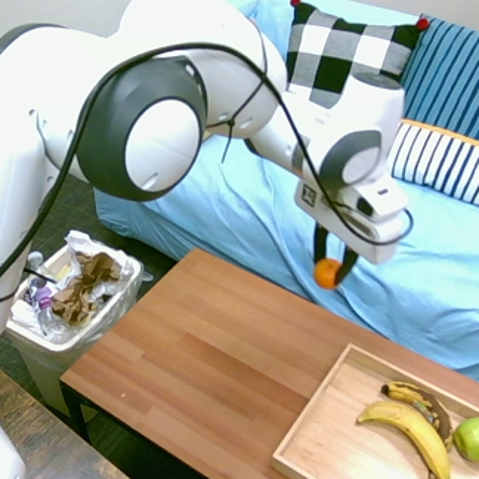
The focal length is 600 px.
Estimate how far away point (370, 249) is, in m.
0.91
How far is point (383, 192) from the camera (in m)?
0.87
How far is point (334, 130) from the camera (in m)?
0.77
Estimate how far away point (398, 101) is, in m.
0.79
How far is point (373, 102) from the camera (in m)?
0.78
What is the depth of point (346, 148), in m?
0.76
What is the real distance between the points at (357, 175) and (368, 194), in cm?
8.1
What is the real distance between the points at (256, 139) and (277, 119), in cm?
2.9
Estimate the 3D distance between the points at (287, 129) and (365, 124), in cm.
10.1
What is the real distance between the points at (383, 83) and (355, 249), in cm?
26.4
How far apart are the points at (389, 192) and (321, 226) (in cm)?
15.2
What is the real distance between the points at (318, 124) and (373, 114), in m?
0.07
